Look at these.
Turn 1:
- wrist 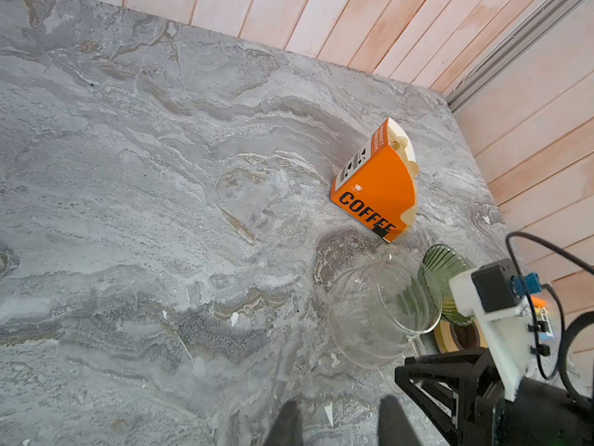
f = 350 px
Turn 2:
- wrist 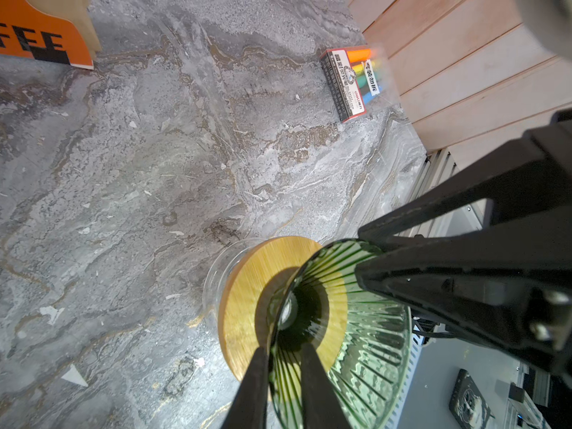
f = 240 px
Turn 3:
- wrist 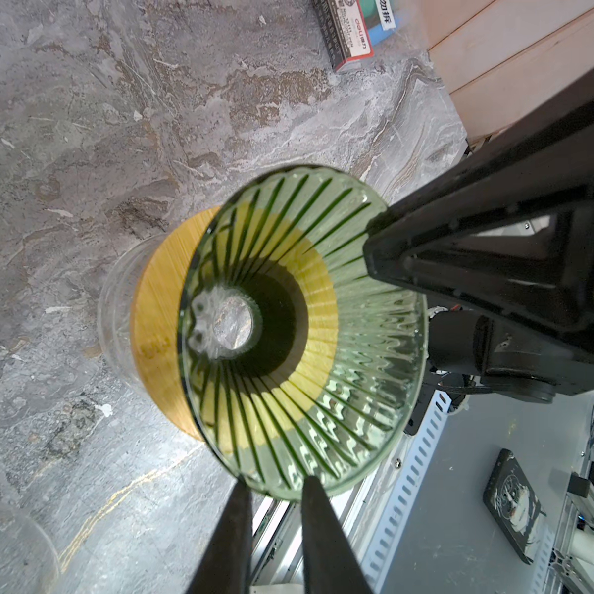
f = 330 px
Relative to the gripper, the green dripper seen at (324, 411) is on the right.
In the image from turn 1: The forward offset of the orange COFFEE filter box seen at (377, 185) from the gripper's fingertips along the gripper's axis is 355 millimetres.
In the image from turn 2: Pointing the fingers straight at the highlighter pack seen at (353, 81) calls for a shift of 105 millimetres right and 100 millimetres up.
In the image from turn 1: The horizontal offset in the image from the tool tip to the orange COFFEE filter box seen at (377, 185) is 52 millimetres right.
